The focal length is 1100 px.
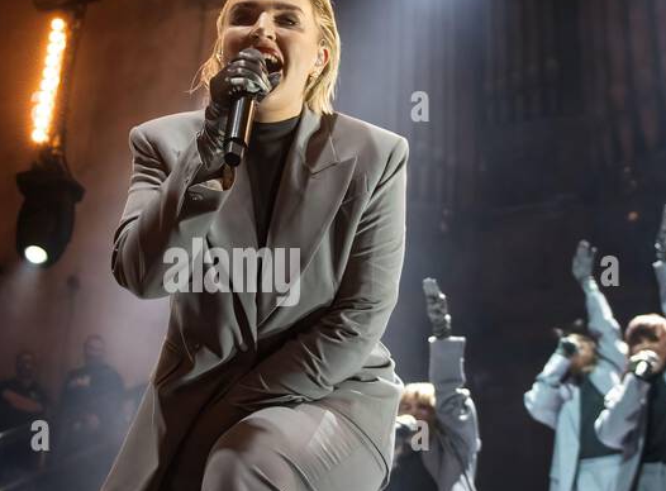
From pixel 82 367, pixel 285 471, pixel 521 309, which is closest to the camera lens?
pixel 285 471

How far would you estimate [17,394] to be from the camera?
25.0ft

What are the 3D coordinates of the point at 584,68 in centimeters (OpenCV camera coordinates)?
(209, -146, 964)

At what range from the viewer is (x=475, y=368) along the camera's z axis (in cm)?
882

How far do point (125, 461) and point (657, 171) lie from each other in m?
7.82

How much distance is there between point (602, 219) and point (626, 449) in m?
4.07

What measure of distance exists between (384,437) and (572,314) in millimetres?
7377

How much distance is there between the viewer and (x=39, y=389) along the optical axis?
792cm

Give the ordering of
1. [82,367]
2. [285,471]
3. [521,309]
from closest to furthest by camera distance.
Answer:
[285,471] → [82,367] → [521,309]

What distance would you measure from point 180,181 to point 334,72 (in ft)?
1.94

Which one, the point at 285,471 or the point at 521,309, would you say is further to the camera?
the point at 521,309

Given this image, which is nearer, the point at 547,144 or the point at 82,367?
the point at 82,367

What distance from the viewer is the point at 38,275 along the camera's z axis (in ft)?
29.0

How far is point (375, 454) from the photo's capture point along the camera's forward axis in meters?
1.77

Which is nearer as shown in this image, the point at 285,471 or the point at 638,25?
the point at 285,471

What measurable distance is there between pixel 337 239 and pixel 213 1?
782 centimetres

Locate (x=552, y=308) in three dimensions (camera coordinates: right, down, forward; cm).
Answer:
(174, 52, 899)

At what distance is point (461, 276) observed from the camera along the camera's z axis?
920 cm

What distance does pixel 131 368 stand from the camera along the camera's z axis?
25.8 ft

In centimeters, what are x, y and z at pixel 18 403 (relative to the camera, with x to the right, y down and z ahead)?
(-222, 111, 752)

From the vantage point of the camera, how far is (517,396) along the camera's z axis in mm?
8689

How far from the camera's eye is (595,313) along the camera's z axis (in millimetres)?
6495

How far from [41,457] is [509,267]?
4.27 m
